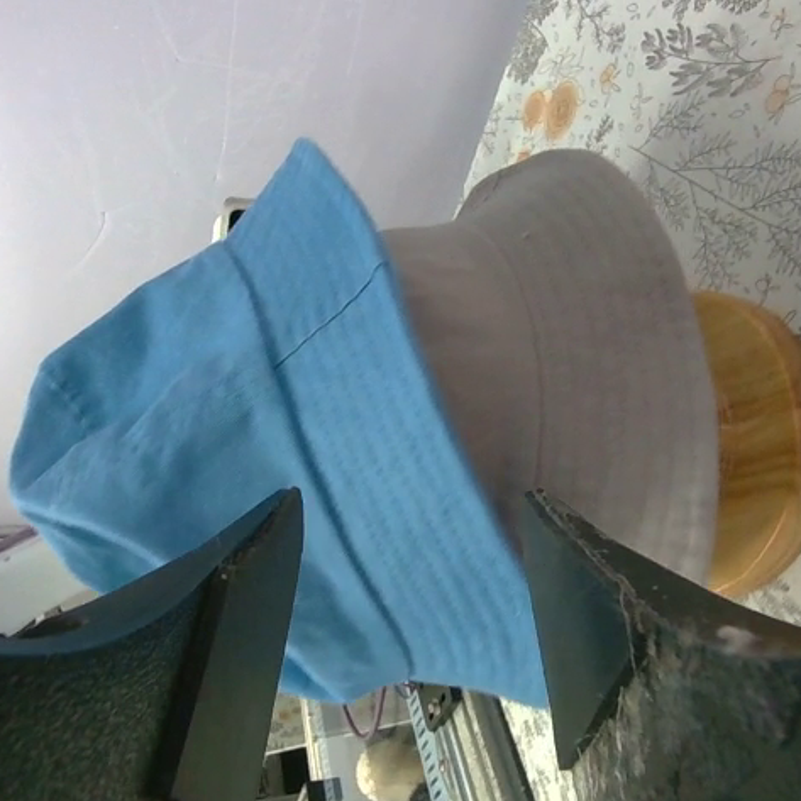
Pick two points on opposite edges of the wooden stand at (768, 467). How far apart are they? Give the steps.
Real span ≈ 11.8 cm
Edges: (761, 309), (774, 578)
Apparent span = √((774 - 761)² + (578 - 309)²) = 269 px
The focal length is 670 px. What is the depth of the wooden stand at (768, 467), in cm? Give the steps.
Depth = focal length · real span / apparent span = 670 · 11.8 / 269 = 29.4 cm
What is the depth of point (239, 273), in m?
0.233
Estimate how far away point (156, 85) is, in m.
0.557
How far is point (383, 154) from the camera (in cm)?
64.8
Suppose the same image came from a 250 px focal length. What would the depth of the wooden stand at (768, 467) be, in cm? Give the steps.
Depth = focal length · real span / apparent span = 250 · 11.8 / 269 = 11.0 cm
